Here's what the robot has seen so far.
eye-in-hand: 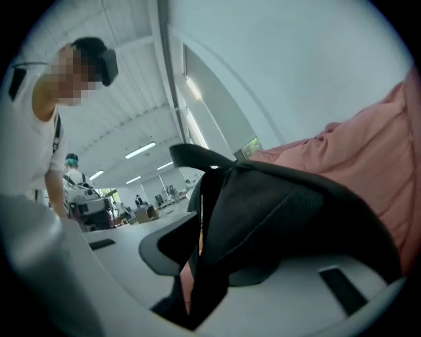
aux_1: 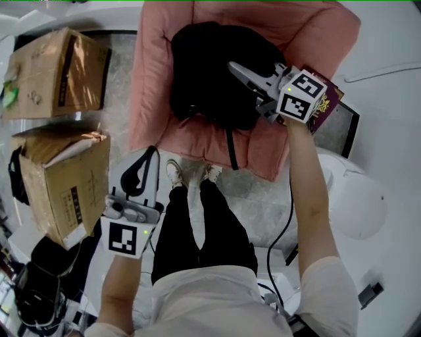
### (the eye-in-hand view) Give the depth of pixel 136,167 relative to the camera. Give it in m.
Roughly 3.64 metres.

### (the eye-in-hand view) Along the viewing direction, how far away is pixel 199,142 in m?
I'd estimate 2.22 metres.

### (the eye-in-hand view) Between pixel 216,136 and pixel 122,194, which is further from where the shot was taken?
The more distant is pixel 122,194.

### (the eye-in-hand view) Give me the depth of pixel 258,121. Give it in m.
0.38 metres.

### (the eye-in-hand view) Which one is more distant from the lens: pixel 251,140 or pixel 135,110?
pixel 135,110

